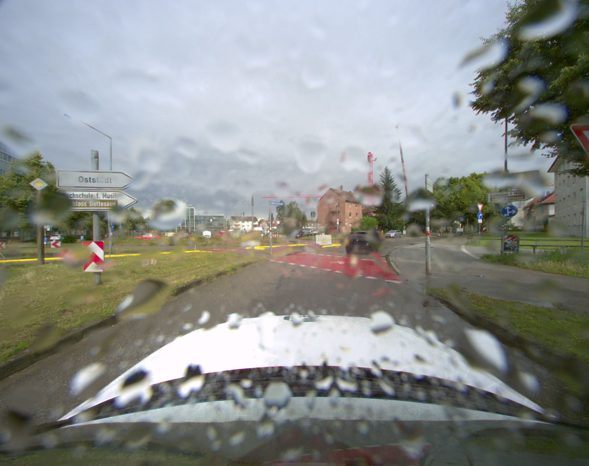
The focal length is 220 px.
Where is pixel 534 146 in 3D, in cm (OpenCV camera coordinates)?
(320, -114, 299)

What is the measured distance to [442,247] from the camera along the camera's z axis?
17.8m

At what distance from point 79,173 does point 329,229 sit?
5787 centimetres

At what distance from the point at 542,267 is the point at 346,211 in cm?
5090

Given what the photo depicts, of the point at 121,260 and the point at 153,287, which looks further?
the point at 121,260

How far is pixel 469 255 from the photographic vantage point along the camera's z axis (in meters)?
12.2

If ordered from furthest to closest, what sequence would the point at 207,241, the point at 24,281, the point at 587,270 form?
1. the point at 207,241
2. the point at 587,270
3. the point at 24,281

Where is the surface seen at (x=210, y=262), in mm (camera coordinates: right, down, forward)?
(-3947, 1348, 9935)

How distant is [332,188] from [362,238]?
4974cm

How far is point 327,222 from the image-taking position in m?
61.9

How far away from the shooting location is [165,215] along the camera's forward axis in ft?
19.7

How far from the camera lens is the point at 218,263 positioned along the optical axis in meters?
9.53

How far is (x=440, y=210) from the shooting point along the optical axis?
2442 inches

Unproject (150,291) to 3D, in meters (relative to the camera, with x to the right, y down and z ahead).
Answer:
(-3.35, 1.34, 4.98)

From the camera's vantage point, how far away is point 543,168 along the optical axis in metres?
2.99

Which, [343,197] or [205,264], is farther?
[343,197]

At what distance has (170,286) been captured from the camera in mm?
5441

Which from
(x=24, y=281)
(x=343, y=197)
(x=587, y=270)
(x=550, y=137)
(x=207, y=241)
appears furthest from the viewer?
(x=343, y=197)

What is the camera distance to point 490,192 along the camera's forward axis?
10945mm

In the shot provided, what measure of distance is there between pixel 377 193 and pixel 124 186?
201 feet

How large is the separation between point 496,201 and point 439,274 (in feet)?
21.8

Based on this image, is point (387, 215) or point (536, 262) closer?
point (536, 262)

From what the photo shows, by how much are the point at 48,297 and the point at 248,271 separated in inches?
197
